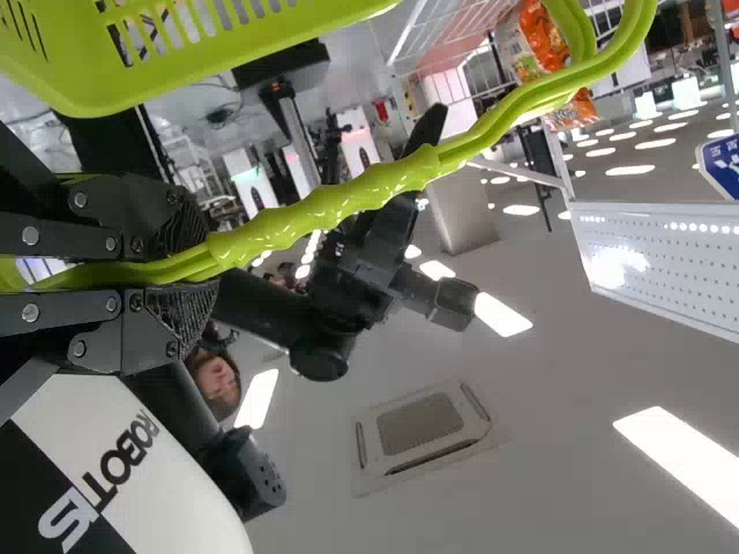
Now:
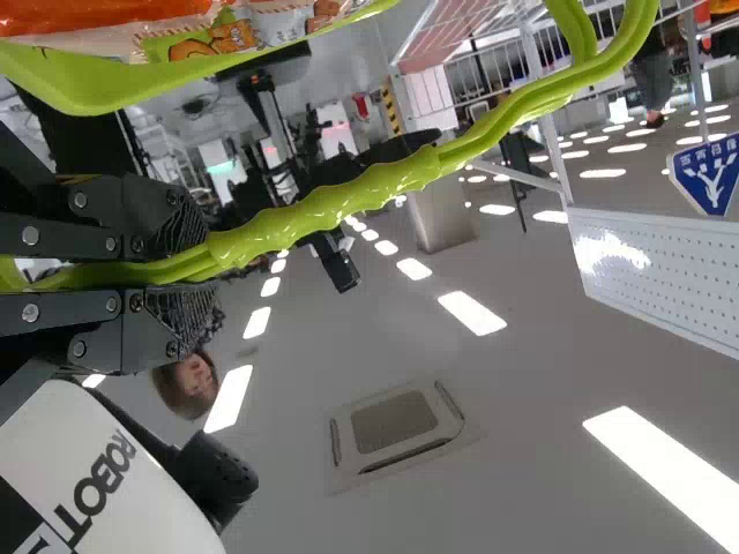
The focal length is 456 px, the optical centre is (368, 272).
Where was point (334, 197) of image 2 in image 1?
moved
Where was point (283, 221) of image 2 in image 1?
moved
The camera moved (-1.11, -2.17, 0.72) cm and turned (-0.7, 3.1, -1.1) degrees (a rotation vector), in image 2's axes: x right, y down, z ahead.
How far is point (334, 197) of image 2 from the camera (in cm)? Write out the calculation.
Match in image 1: it moved, so can't triangulate
Estimated depth ≈ 16.5 cm
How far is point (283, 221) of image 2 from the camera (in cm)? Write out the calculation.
Match in image 1: it moved, so can't triangulate
Estimated depth ≈ 16.4 cm
